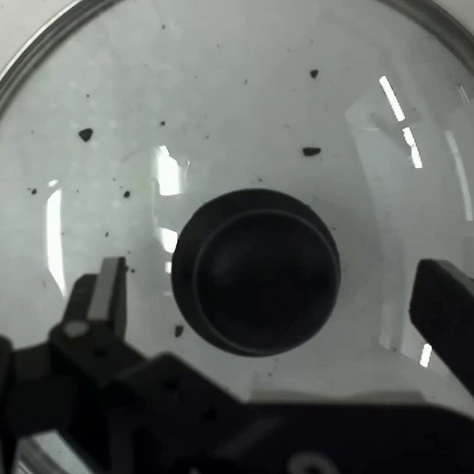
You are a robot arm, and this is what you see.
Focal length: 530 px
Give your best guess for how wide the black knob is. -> 54 mm.
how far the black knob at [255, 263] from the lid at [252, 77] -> 86 mm.
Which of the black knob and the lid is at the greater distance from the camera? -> The lid.
